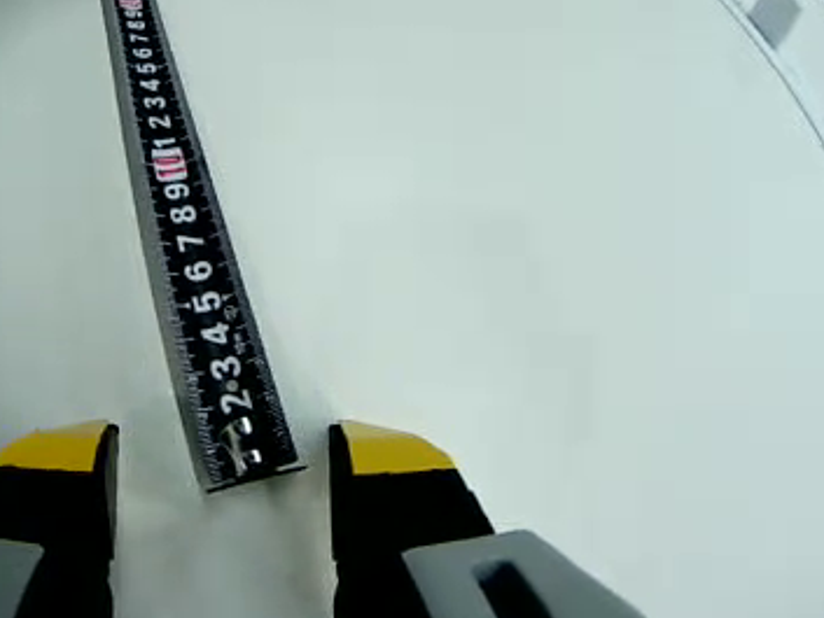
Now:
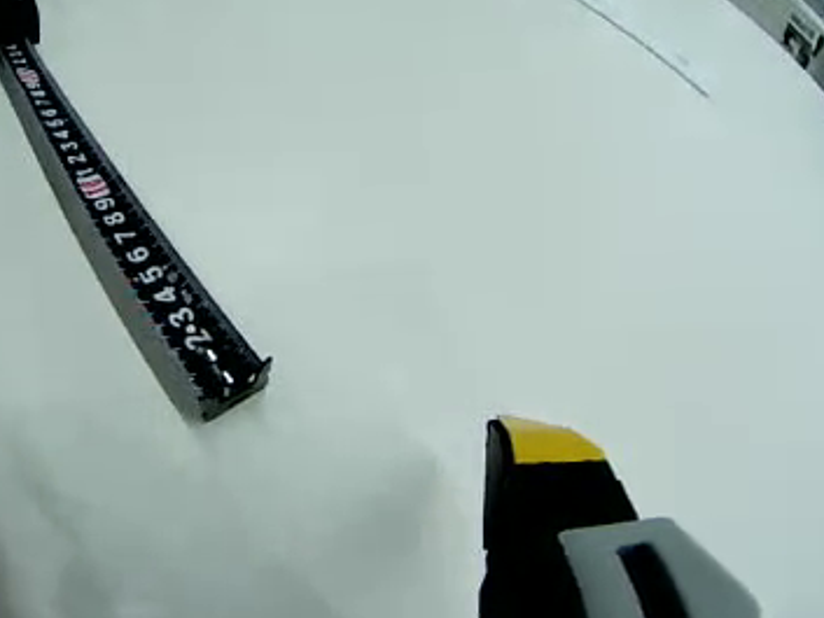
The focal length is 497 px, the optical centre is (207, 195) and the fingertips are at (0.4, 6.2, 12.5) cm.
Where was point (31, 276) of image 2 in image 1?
[78, 247]
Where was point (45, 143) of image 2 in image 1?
[127, 93]
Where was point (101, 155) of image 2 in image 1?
[188, 123]
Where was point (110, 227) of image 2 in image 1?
[176, 226]
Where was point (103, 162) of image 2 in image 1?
[189, 133]
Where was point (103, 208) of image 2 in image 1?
[174, 197]
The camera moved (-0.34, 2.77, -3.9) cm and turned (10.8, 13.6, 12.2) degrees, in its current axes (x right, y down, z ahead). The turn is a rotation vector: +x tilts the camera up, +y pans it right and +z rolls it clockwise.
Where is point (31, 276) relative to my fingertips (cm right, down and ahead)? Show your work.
In image 1: (78, 247)
Lens distortion: small
Corrected for the turn = (78, 247) rotated by (-10.8, -13.6, -12.2) degrees = (-41, 399)
Parallax in y = 399 - 276 = 123 px
Pixels from centre = 399 - 195 = 204 px
Depth = (focal length * move down - pixels from centre * move ahead) / parallax = (497 * 2.77 - 204 * (-3.9)) / 123 = (1376.69 - (-795.6)) / 123 = 2172.29 / 123 = 17.7 cm
Right of the camera: about -6.6 cm
Down from the camera: about 3.0 cm
From the fingertips = (right, down, depth) - fingertips = (-6.6, 3.0, 17.7) - (0.4, 6.2, 12.5) = (-7.0, -3.2, 5.2) cm
If I closed now, would that point be between the fingertips? no
